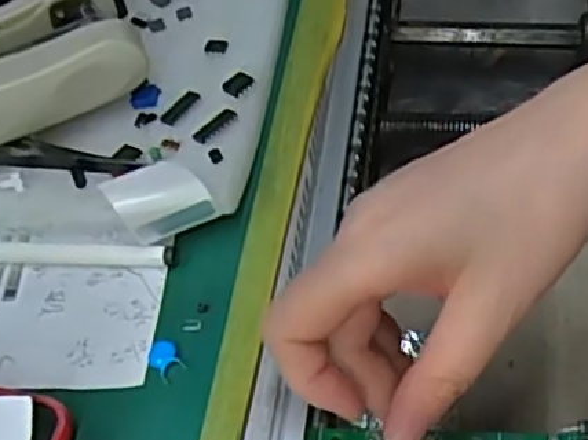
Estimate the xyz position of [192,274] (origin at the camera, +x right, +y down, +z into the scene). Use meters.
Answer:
(-0.036, 0.020, 0.300)

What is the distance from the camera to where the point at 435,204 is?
8.83 inches

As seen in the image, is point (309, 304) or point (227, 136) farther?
point (227, 136)

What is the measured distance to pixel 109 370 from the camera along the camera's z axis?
0.934 ft

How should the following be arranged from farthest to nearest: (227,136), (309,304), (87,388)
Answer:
(227,136), (87,388), (309,304)

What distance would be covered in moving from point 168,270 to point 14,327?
56 millimetres

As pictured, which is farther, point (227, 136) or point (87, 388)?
point (227, 136)

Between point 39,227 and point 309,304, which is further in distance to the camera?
point 39,227

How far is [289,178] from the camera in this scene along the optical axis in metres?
0.314

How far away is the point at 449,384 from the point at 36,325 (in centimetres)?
15.3

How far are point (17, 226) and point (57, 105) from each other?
0.158ft

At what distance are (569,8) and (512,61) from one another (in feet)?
0.334

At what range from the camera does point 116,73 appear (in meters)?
0.327

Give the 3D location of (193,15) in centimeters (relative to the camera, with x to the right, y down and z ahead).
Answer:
(-4.4, -9.3, 38.1)

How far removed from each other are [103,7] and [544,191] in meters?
0.214

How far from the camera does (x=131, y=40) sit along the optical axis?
327 mm

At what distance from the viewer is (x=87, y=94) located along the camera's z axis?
1.073 feet

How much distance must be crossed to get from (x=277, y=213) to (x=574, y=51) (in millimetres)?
269

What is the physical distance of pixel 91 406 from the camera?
0.279m

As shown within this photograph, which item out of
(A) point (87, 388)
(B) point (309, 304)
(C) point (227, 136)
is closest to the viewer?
(B) point (309, 304)

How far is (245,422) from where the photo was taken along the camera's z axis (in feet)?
0.837

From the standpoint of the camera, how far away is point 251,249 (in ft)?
0.983

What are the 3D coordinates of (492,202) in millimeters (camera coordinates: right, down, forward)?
(57, -5, 223)
